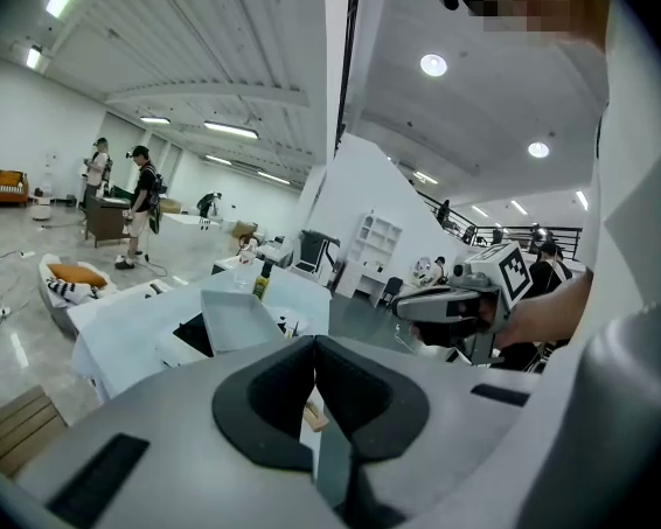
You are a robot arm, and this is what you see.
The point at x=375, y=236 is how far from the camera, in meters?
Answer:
It's 3.992 meters away.
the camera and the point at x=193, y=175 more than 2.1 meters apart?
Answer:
Yep
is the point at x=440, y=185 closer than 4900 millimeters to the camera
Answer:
Nope
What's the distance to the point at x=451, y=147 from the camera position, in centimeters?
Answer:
The point at x=451, y=147 sits about 495.9 centimeters away.
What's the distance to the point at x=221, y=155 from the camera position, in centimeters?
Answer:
434.9 centimeters.
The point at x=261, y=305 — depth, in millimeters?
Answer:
Depth: 451 millimeters.
